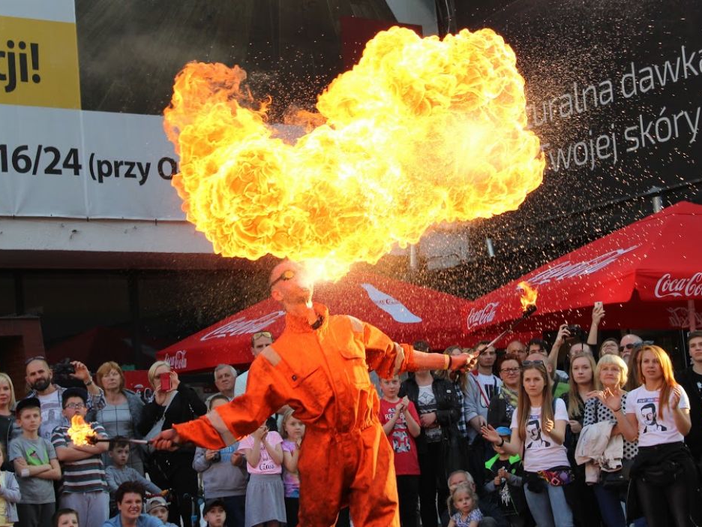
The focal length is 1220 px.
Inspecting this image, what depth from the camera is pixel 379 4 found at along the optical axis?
56.9ft

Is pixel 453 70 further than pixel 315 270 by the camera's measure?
Yes

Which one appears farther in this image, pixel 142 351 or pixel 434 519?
pixel 142 351

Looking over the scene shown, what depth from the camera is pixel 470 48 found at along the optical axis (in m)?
8.70

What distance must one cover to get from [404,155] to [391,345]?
2.00 metres

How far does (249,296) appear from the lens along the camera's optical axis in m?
17.3

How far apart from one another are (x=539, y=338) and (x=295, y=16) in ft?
25.5

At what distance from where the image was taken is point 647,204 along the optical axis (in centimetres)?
1417

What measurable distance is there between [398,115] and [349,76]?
1.50 feet

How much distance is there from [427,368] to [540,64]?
9.34 meters

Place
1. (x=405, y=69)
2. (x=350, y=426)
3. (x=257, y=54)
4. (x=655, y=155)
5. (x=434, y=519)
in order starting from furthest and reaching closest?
(x=257, y=54) > (x=655, y=155) > (x=434, y=519) > (x=405, y=69) > (x=350, y=426)

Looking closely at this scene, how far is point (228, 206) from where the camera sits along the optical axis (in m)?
7.38

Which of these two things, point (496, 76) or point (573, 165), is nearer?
point (496, 76)

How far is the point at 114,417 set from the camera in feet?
31.0

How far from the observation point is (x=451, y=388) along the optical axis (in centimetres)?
975

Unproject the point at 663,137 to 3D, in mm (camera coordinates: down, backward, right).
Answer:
(-1430, -13869, 3557)

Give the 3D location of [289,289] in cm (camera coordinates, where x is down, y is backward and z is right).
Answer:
(13, -635, -32)

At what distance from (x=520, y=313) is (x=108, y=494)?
3.26m

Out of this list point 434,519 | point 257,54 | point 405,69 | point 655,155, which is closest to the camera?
point 405,69

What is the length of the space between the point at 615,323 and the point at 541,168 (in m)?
1.58

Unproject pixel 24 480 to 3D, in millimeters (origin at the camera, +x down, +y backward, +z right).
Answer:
(1499, -8499, -2263)

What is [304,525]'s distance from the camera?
648 centimetres

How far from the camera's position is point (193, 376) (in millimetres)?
16983
